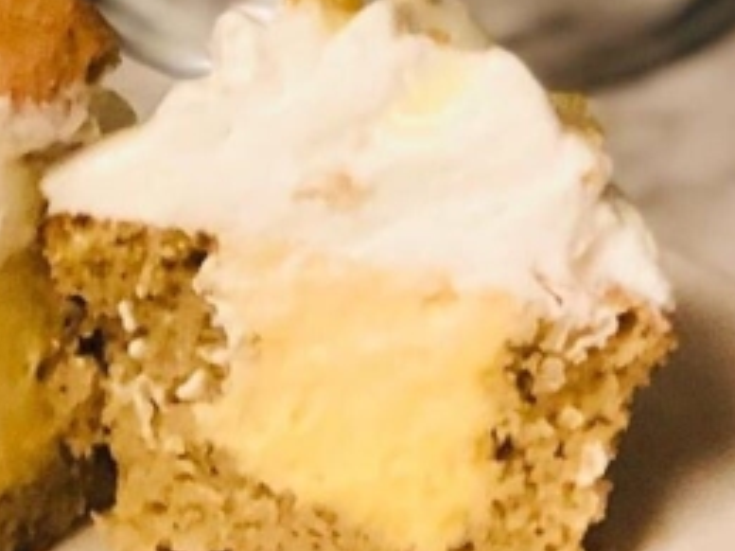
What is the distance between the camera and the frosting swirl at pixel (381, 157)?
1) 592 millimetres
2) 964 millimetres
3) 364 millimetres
1
